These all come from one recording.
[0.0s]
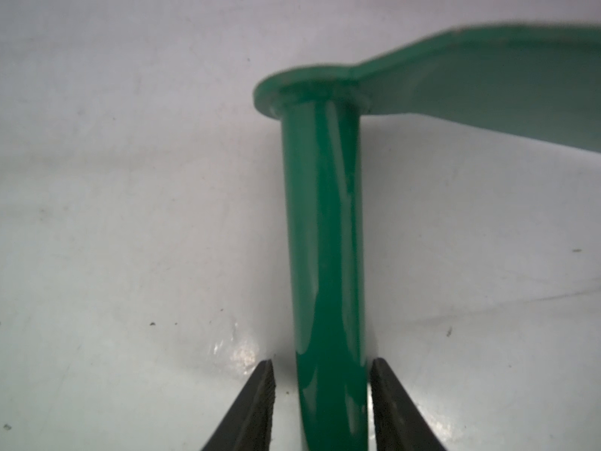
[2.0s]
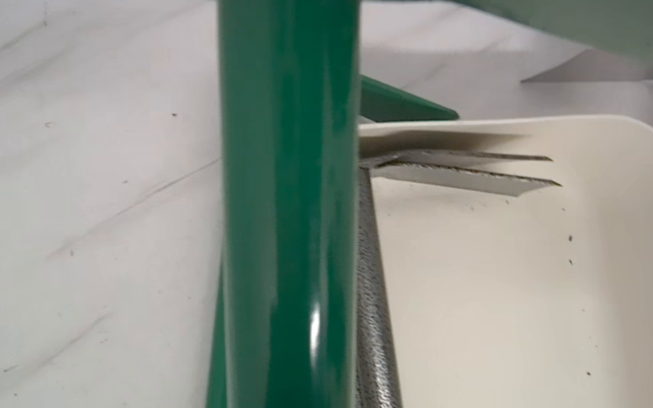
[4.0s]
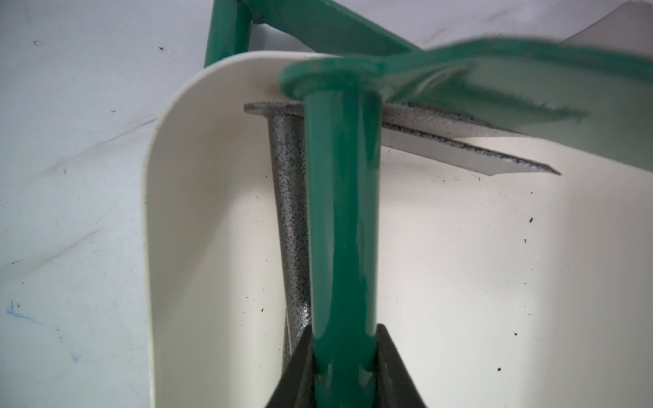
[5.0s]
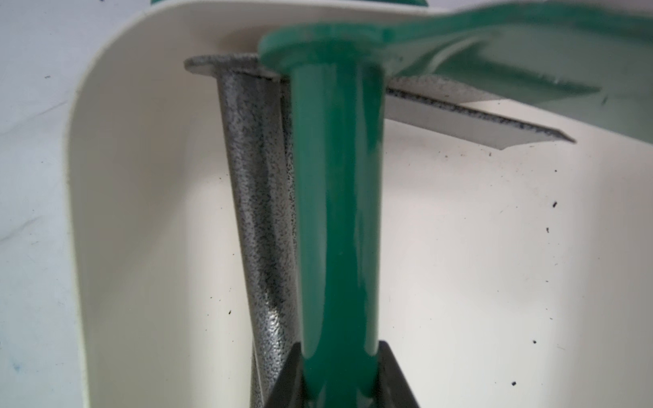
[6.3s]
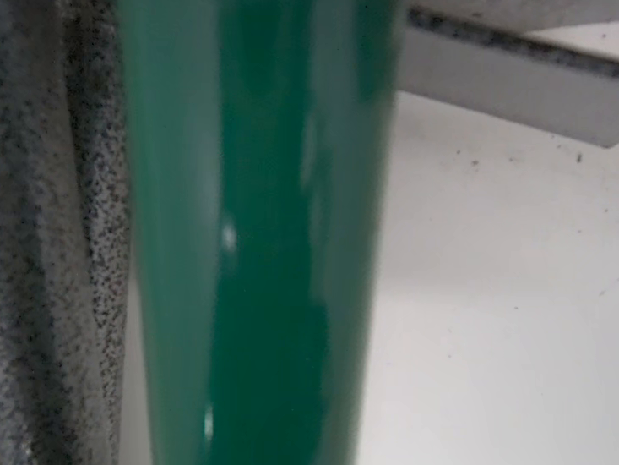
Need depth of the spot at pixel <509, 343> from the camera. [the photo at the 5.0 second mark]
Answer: Measured from the camera, the spot at pixel <509, 343> is 174 millimetres away.
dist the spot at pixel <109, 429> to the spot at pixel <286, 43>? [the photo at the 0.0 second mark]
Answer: The spot at pixel <109, 429> and the spot at pixel <286, 43> are 148 millimetres apart.
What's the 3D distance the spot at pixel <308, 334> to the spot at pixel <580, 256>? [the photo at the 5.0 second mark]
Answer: Measured point to point, the spot at pixel <308, 334> and the spot at pixel <580, 256> are 190 millimetres apart.
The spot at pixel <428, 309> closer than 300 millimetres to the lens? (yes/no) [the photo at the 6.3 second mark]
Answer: Yes.
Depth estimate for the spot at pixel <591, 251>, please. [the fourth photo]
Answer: Seen from the camera, the spot at pixel <591, 251> lies at a depth of 166 millimetres.
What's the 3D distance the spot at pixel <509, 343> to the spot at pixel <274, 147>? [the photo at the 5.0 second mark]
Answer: The vector from the spot at pixel <509, 343> to the spot at pixel <274, 147> has a length of 186 millimetres.
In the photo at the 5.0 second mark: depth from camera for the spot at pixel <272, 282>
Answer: The spot at pixel <272, 282> is at a depth of 113 millimetres.
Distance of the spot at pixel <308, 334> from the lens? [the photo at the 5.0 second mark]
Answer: As far as I can tell, the spot at pixel <308, 334> is 66 millimetres from the camera.
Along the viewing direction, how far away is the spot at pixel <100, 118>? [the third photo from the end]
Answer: The distance from the camera to the spot at pixel <100, 118> is 152 millimetres.
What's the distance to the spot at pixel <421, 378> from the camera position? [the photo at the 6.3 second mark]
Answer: As far as I can tell, the spot at pixel <421, 378> is 151 millimetres from the camera.
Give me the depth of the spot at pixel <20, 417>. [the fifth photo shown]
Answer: The spot at pixel <20, 417> is at a depth of 87 millimetres.
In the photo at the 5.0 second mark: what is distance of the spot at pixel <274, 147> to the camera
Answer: The spot at pixel <274, 147> appears at a camera distance of 102 millimetres.
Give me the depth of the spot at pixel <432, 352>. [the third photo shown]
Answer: The camera is separated from the spot at pixel <432, 352> by 177 millimetres.
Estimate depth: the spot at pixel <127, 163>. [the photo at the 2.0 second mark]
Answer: The spot at pixel <127, 163> has a depth from the camera of 274 millimetres.
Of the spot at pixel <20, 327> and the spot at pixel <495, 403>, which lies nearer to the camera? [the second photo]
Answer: Between the spot at pixel <20, 327> and the spot at pixel <495, 403>, the one that comes first in depth is the spot at pixel <20, 327>.
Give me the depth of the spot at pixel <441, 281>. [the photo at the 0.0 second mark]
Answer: The camera is separated from the spot at pixel <441, 281> by 89 millimetres.
